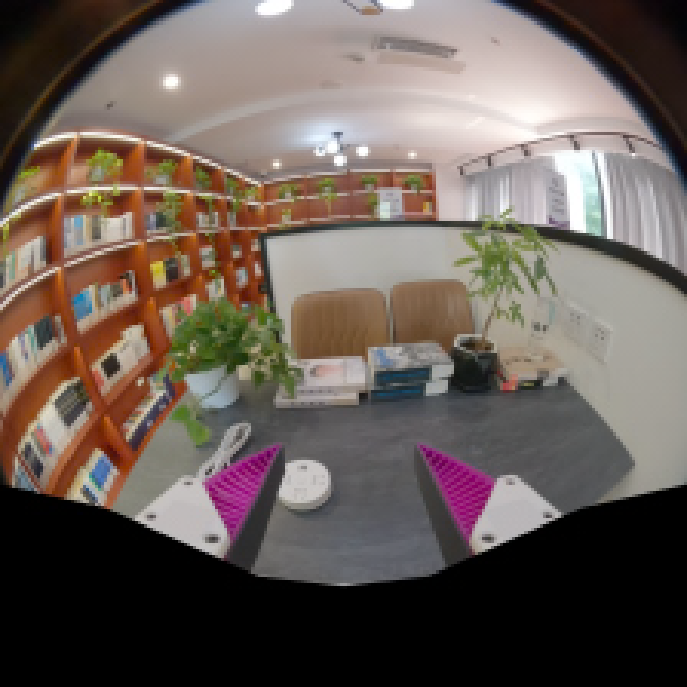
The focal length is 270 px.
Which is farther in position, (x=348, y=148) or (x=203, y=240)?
(x=348, y=148)

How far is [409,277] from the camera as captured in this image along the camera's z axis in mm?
1633

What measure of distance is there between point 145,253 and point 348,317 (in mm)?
1634

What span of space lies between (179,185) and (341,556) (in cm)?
277.2

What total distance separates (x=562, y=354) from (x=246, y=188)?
4435mm

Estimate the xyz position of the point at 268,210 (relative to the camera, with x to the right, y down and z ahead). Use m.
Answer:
(-1.406, -2.464, 4.421)

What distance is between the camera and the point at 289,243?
1563 millimetres

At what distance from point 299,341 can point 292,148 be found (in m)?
3.050

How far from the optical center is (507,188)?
2.568m

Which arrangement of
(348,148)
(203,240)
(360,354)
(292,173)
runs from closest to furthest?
(360,354) → (203,240) → (348,148) → (292,173)

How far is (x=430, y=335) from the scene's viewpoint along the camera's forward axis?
1205 millimetres

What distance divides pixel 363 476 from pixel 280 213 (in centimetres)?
493.2

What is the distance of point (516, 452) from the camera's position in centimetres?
43.3

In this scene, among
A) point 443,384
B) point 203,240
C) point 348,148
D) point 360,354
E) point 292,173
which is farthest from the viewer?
point 292,173

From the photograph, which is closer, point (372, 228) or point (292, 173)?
point (372, 228)

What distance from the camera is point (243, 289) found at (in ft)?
12.112

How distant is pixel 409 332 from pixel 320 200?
4110 millimetres

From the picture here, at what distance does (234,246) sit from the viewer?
11.440ft

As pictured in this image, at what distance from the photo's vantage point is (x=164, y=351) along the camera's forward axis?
1.786 m

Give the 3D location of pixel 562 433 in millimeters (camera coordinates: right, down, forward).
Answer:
(507, 212, 431)

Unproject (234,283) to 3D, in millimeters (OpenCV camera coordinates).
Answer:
(-1424, -768, 3239)

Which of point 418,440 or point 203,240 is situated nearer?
point 418,440

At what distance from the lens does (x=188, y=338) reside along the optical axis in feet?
1.817
